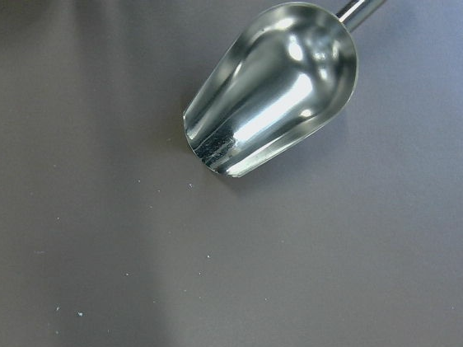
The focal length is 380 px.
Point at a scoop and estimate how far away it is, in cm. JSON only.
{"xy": [273, 86], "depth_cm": 30.4}
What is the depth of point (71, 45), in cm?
32.5
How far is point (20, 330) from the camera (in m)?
0.320
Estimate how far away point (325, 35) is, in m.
0.298
